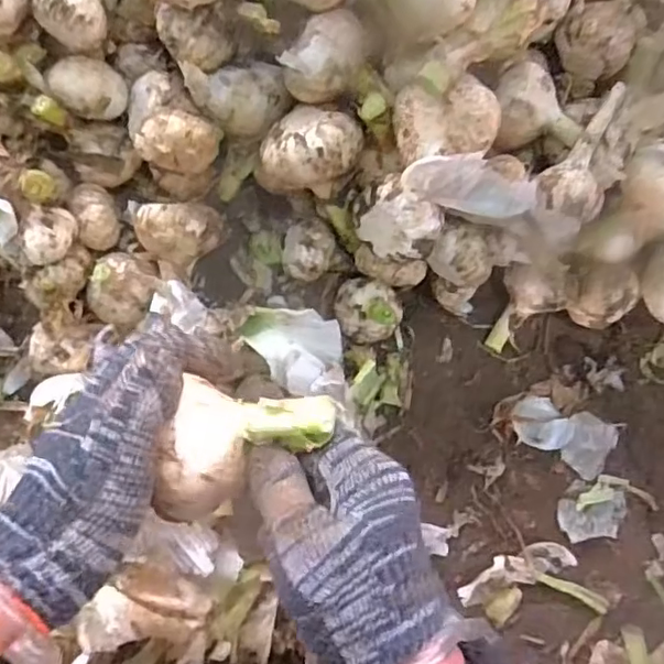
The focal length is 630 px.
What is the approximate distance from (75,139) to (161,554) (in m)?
0.28

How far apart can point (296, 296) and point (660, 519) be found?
13.23 inches

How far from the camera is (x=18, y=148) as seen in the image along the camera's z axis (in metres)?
0.40

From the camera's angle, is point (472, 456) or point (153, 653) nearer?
point (153, 653)

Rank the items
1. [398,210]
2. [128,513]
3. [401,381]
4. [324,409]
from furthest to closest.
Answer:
[401,381]
[398,210]
[324,409]
[128,513]

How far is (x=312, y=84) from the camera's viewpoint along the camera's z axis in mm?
363

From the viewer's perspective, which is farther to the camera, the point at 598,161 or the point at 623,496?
the point at 623,496

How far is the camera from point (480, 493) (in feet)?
1.58

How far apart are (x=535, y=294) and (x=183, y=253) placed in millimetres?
251

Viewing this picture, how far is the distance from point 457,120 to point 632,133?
12.9 cm

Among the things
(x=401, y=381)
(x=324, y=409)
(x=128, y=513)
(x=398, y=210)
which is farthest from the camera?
(x=401, y=381)

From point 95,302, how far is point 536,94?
0.32 meters

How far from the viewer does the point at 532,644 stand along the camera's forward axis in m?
0.49

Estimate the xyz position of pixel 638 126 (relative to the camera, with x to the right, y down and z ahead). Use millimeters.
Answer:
(191, -128, 390)

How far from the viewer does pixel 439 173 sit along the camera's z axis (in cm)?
35.1

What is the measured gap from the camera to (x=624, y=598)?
0.50 meters

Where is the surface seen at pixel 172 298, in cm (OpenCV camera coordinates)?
(-10.8, -2.2, 42.2)

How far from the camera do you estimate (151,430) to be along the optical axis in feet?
0.82

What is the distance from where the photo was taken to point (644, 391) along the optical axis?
50.5 centimetres

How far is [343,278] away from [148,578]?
0.790ft

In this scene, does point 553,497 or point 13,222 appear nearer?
point 13,222

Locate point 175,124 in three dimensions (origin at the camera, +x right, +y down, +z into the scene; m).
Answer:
(-0.092, -0.121, 0.364)

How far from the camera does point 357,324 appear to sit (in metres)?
0.45
